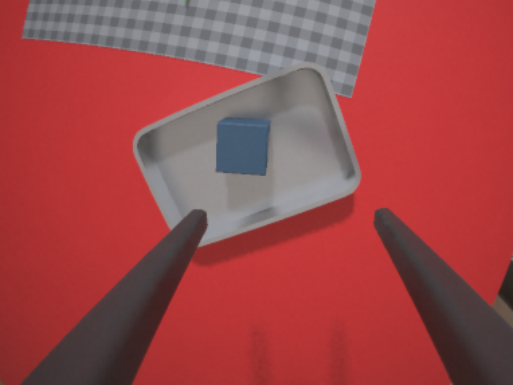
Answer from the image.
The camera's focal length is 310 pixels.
Input: Please find the distance between the block and the gripper's fingertips. Answer in mm.
Output: ~105 mm
Input: Which way should I jog the tool to line it up with pixel (100,216), left or right?
Output: Left
Input: For alignment with pixel (455,215), how much vertical motion in the tool frame does the gripper need, in mm?
Output: 68 mm down
Input: How much distance separates the camera from the tray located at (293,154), in mm?
Output: ~266 mm
